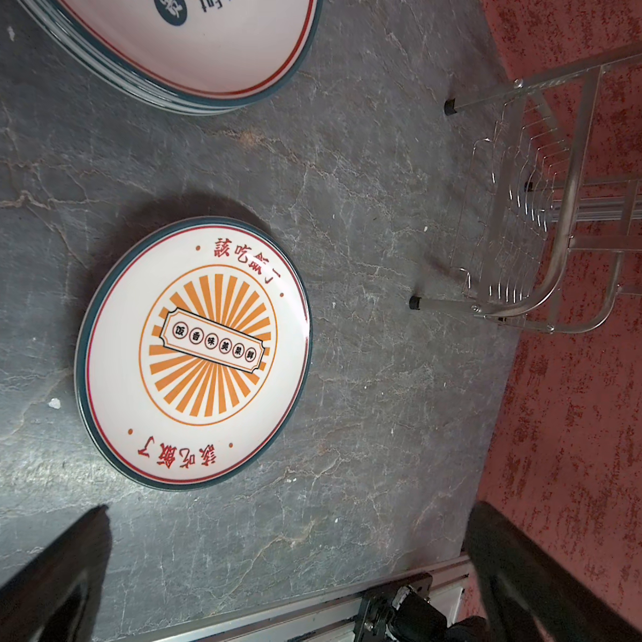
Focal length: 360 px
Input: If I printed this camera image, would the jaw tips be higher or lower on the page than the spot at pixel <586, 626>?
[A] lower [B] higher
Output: B
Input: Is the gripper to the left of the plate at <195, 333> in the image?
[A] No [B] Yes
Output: A
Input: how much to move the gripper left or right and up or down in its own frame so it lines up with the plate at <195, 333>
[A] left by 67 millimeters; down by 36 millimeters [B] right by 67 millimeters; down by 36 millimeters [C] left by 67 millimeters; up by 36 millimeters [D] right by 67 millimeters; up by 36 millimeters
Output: A
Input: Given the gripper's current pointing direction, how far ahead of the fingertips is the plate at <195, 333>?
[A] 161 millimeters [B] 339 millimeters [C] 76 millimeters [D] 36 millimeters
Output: A
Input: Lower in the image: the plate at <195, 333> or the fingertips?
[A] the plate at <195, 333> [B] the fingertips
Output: B
